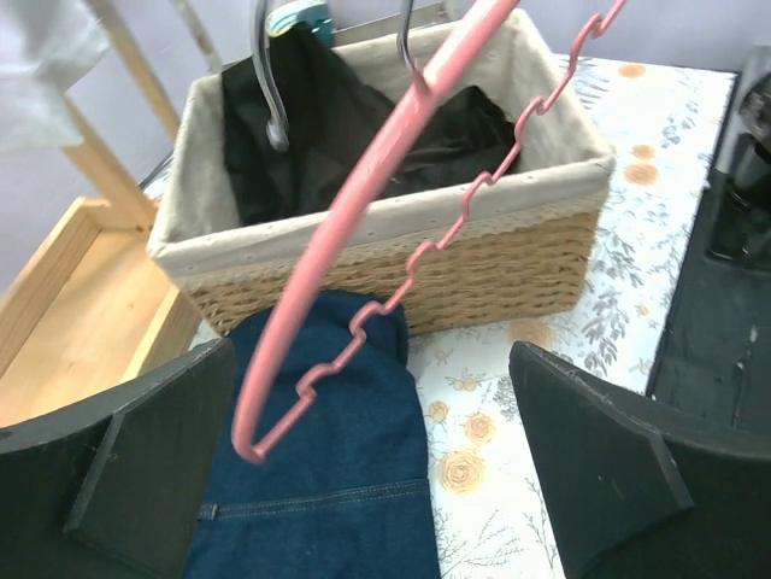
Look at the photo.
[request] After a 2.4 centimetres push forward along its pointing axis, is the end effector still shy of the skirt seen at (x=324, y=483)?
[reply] Yes.
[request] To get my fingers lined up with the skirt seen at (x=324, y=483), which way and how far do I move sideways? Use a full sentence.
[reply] The horizontal offset in the image from the tool tip to the skirt seen at (x=324, y=483) is 40 millimetres left.
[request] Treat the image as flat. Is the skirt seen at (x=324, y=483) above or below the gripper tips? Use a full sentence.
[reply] The skirt seen at (x=324, y=483) appears below the gripper tips in the image.
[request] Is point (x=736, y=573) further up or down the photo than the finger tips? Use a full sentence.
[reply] In the photo, point (x=736, y=573) appears further down.
